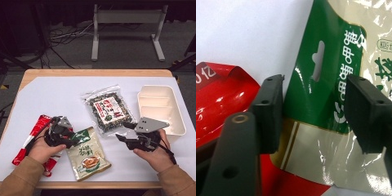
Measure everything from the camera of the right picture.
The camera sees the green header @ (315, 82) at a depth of 9 cm.
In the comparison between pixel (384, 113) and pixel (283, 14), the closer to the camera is pixel (384, 113).
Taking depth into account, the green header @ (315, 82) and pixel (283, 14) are 7 cm apart.
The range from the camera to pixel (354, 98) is 9 cm.
